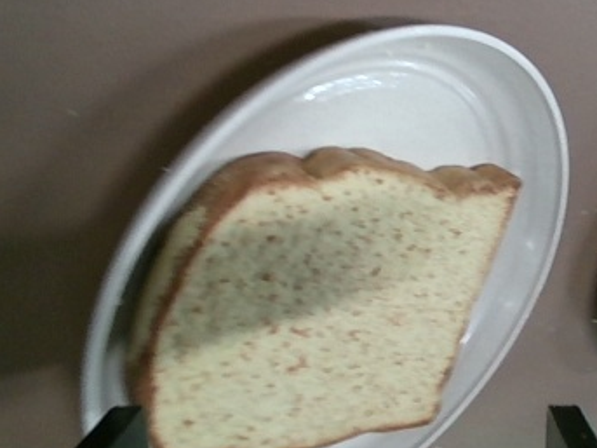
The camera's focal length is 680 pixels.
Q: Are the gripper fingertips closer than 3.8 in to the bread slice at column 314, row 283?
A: yes
